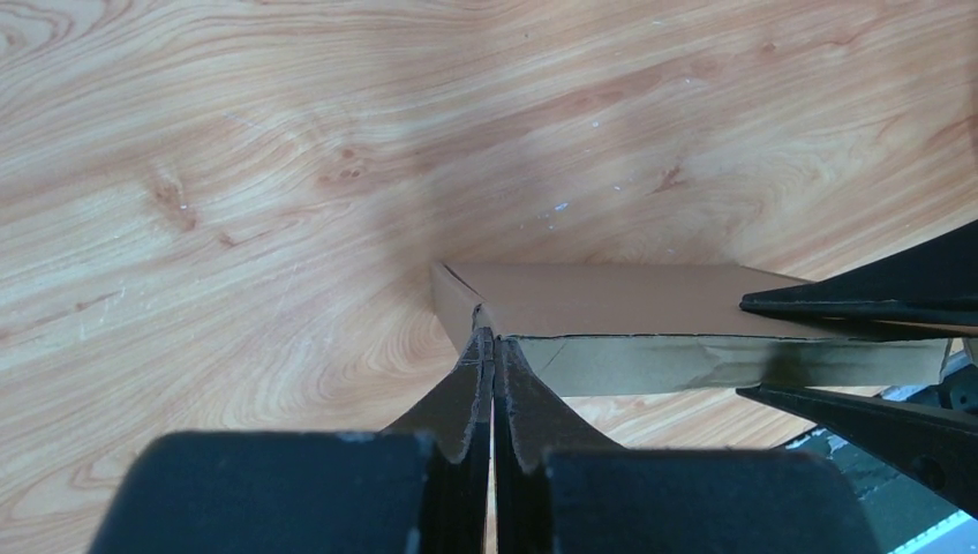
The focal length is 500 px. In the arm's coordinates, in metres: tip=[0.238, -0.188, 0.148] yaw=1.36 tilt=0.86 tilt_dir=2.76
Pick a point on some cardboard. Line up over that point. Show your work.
Cardboard: at (626, 329)
Spot straight below the gripper: (466, 318)
Gap right in the image ≈ 0.047 m
Gap up in the image ≈ 0.002 m
Image right, in the arm's axes = (cos(yaw), sin(yaw)) = (cos(1.36), sin(1.36)) = (0.209, 0.978)
Image up, in the arm's axes = (-sin(yaw), cos(yaw)) = (-0.978, 0.209)
Move = gap right · image right + gap up · image up = 0.047 · (0.209, 0.978) + 0.002 · (-0.978, 0.209) = (0.008, 0.046) m
Goal = tip + move = (0.238, -0.188) + (0.008, 0.046) = (0.246, -0.142) m
Length of the move = √(0.008² + 0.046²) = 0.047 m
Lined up before the move (within 0.02 m)? 0.047 ≥ 0.02, so no
